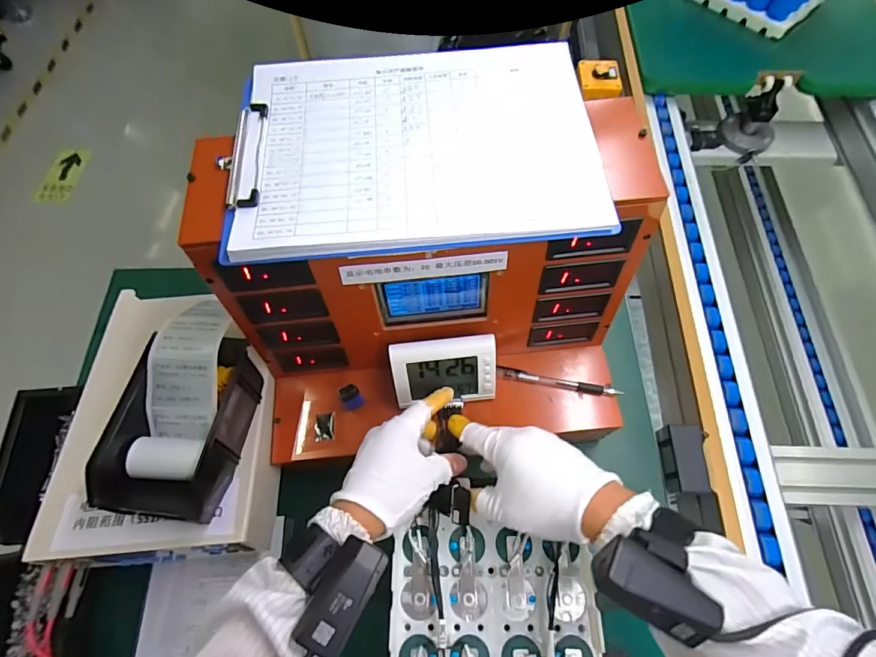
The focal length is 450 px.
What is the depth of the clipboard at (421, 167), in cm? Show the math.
Opposite edges: (230, 172), (596, 144)
Physical size ≈ 32.0 cm
Size in the image = √((596 − 230)² + (172 − 144)²) = 367 px
Distance = focal length × physical size / size in the image = 450 × 32.0 / 367 = 39.2 cm
